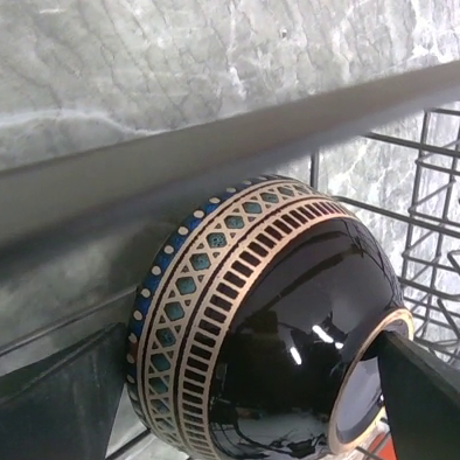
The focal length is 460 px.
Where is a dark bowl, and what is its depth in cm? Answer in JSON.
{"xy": [266, 300], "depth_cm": 12.2}
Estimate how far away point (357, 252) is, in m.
0.14
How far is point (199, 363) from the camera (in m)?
0.12
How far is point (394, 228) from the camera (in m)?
0.33
